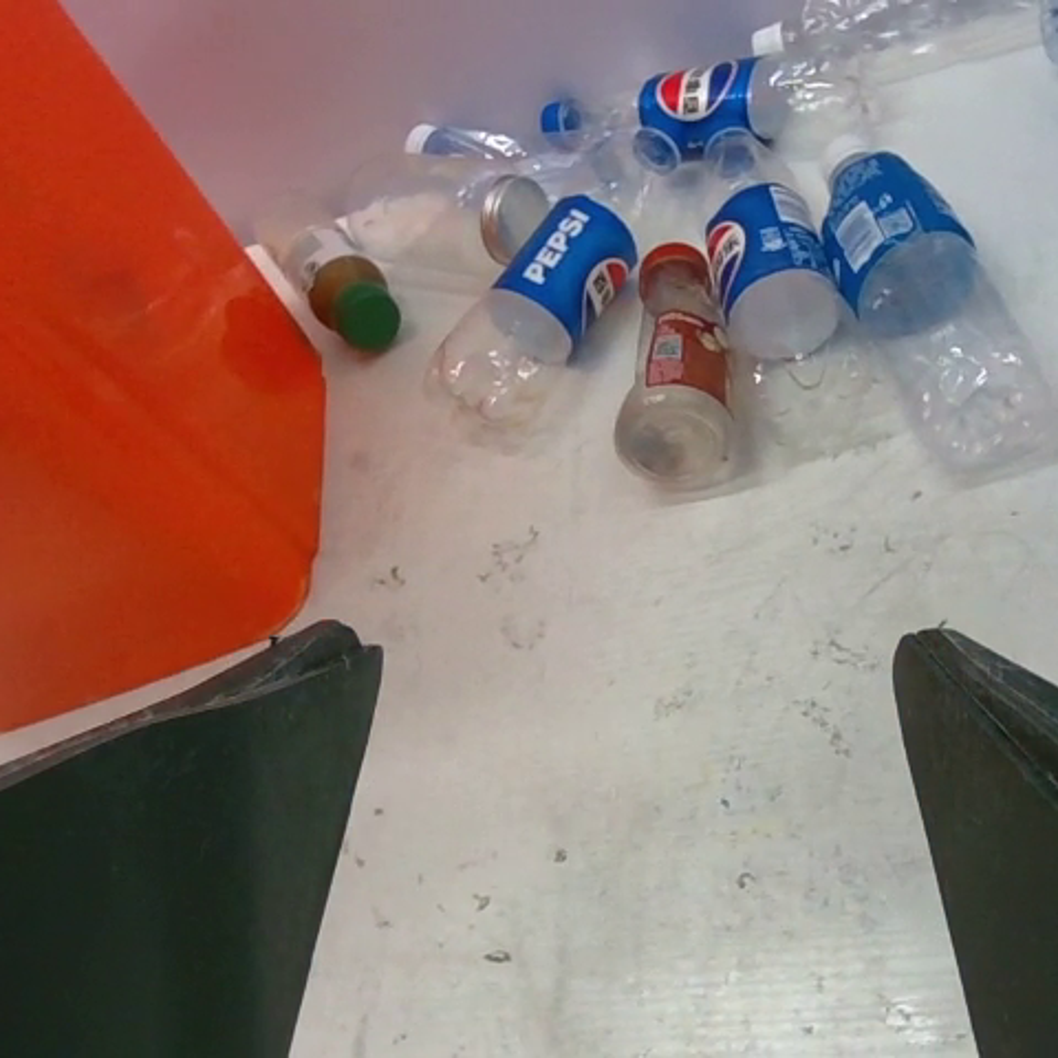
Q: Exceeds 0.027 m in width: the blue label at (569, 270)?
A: yes
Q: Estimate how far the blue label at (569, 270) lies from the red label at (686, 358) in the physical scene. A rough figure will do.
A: approx. 0.12 m
